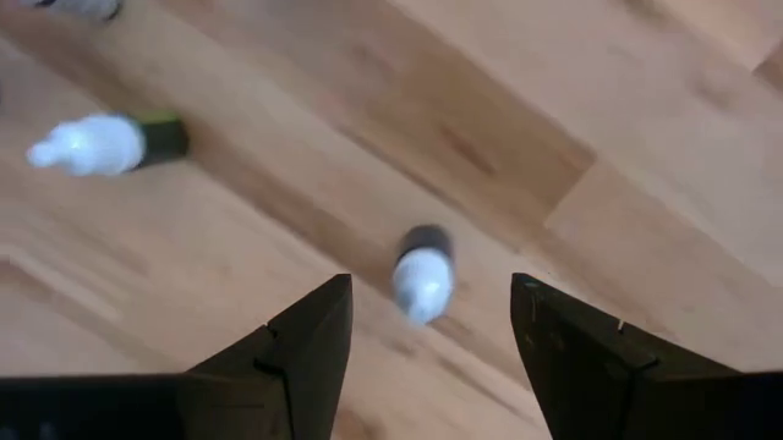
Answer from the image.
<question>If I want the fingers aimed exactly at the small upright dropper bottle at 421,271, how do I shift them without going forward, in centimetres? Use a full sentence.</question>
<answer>Getting the TCP in line with the small upright dropper bottle at 421,271 takes 0.4 cm left and 0.3 cm up.</answer>
